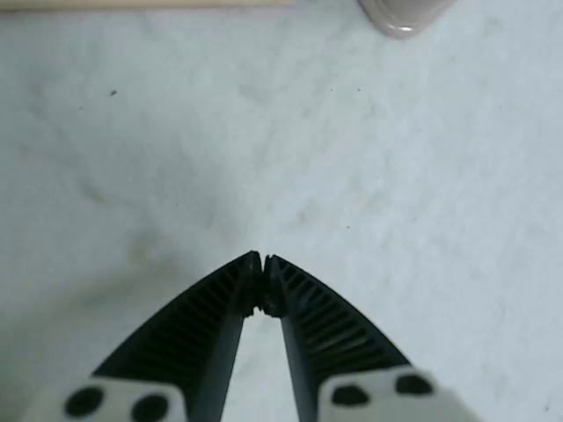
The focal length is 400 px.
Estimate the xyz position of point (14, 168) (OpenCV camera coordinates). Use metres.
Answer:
(-0.106, -0.017, 0.152)

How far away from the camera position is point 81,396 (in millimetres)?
75

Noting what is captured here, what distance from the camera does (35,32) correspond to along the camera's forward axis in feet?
0.506

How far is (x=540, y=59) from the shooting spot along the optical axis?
267 millimetres

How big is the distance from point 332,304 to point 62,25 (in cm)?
15.1

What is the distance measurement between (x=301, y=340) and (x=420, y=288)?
0.155m

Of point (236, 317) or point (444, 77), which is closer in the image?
point (236, 317)

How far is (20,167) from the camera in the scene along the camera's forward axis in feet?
0.503

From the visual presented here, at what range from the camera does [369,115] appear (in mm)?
219

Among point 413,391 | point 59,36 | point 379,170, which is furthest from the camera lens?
point 379,170

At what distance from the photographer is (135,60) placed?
0.170 m

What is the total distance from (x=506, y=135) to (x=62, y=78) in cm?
25.4

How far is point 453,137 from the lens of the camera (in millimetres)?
243

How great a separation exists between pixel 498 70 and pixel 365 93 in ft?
0.327

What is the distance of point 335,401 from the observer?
0.076m

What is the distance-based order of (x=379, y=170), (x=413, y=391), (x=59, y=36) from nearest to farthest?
(x=413, y=391) < (x=59, y=36) < (x=379, y=170)

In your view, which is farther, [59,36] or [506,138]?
[506,138]

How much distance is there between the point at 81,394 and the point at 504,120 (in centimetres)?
27.4

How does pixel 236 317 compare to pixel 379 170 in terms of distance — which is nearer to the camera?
pixel 236 317

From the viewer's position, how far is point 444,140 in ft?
0.788

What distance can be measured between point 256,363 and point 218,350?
0.318 feet

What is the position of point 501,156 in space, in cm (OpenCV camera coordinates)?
(13.8, -3.6, 26.0)

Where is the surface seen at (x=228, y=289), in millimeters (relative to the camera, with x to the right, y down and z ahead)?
(-19, 23, 118)
